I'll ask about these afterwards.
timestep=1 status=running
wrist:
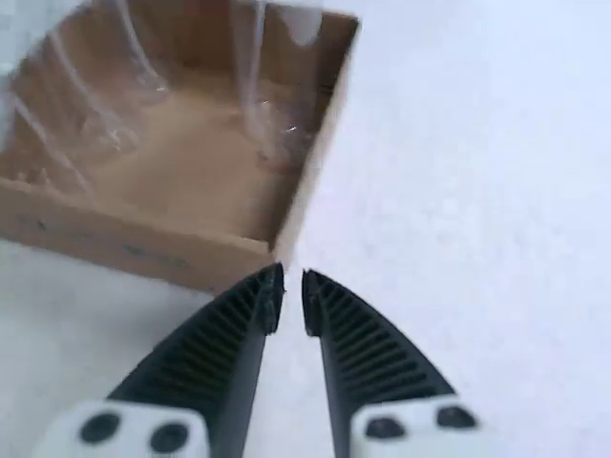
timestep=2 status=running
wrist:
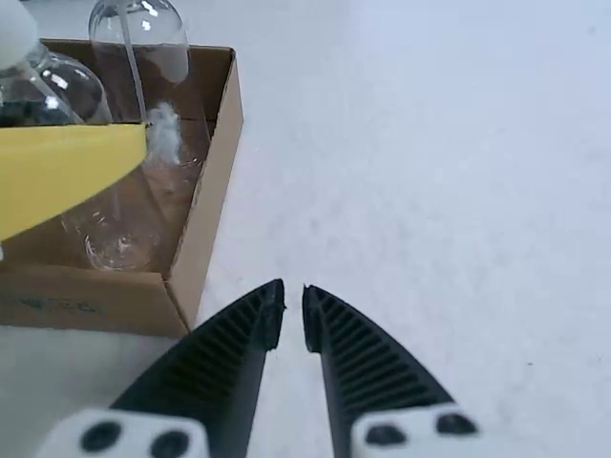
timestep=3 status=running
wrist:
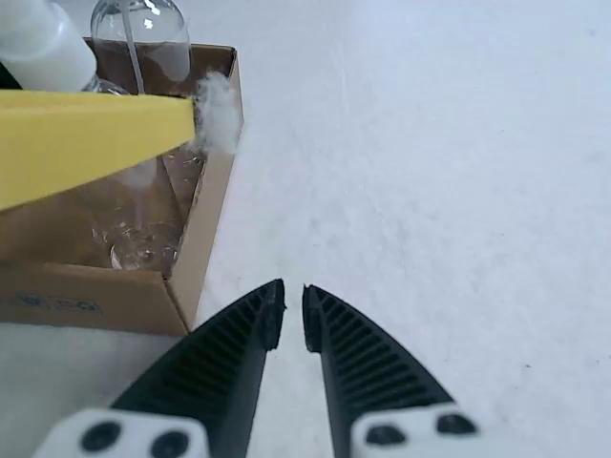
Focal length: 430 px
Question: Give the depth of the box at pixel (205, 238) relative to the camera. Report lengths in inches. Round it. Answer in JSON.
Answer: {"value_in": 8}

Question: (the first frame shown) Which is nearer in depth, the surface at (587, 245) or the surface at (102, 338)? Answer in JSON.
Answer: {"value": "surface at (102, 338)"}

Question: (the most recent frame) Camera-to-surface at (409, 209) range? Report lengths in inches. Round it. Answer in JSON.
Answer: {"value_in": 10}

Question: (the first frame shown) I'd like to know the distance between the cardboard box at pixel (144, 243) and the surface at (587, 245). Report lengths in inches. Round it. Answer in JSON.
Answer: {"value_in": 9}

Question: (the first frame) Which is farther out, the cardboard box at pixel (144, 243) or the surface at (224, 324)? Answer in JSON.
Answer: {"value": "cardboard box at pixel (144, 243)"}

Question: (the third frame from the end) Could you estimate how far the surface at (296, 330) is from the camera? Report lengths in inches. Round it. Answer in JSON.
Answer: {"value_in": 8}

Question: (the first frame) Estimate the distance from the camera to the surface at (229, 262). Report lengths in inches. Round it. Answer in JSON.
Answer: {"value_in": 7}

